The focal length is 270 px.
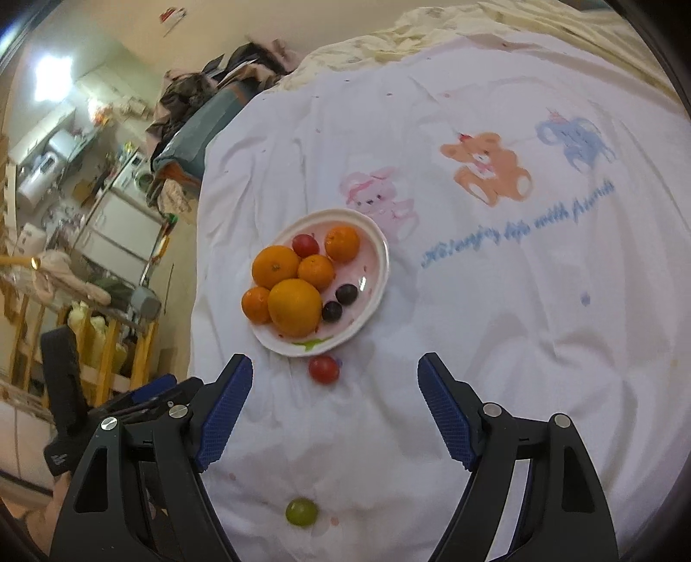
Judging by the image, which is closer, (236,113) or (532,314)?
(532,314)

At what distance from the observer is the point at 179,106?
0.61m

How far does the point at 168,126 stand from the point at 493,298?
3.404ft

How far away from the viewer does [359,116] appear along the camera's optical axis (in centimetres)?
44.5

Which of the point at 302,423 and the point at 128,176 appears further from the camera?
the point at 128,176

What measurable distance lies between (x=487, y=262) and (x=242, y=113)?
0.71m

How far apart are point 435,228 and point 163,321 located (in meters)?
1.82

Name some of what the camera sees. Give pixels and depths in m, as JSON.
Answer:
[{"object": "red fruit", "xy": [305, 245], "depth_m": 0.343}, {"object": "green grape", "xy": [301, 511], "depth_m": 0.183}, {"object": "white oval plate", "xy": [380, 277], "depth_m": 0.276}]

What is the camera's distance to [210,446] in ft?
0.22

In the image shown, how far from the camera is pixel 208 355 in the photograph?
0.34 meters

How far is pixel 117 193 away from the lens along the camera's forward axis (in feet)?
5.89

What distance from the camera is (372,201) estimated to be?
13.42 inches

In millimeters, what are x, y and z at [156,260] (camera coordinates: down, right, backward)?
(-257, -1684, -2084)

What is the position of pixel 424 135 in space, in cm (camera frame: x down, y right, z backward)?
(-23.2, 13.5, -34.2)

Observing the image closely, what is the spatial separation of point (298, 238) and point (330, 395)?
7.92 inches

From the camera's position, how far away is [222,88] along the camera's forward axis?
2.197ft

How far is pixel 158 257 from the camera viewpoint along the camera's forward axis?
81.74 inches

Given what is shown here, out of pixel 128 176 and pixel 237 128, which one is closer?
pixel 237 128
